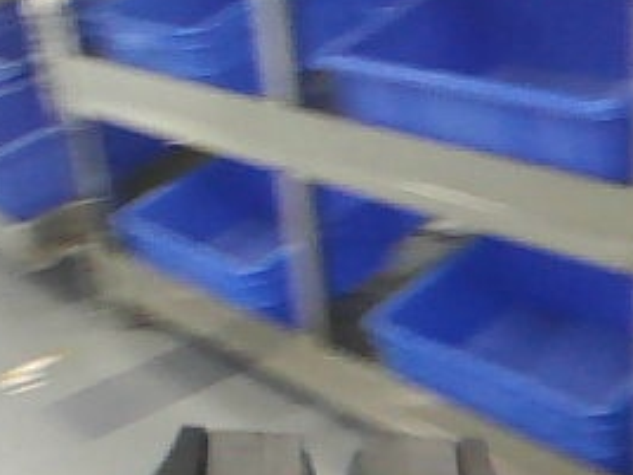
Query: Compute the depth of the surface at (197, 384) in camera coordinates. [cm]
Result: Its depth is about 213.5 cm.
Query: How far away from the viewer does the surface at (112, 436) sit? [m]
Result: Approximately 1.975 m.
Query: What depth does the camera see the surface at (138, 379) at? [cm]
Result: 216.7 cm, roughly.
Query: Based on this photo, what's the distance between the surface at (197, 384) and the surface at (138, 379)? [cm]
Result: It's about 11.7 cm.
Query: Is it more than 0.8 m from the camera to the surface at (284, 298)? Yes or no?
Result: yes
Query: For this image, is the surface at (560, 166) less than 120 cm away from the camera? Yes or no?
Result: no
